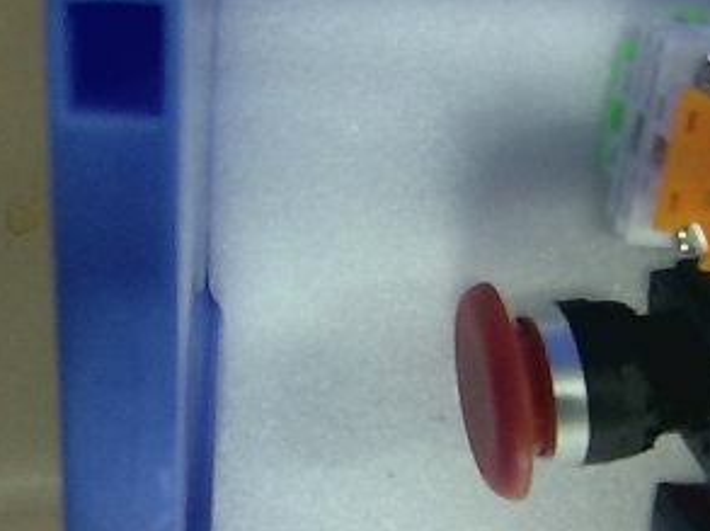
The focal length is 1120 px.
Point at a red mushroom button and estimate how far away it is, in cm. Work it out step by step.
Pixel: (510, 394)
Edges: (476, 284), (527, 491)
Apparent size = √((527 − 476)² + (491 − 284)²) = 213 px
True size ≈ 3.6 cm
Distance from the camera = focal length × true size / apparent size = 1120 × 3.6 / 213 = 18.9 cm
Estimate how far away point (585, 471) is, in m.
0.23
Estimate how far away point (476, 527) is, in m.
0.24
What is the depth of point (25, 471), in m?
0.27
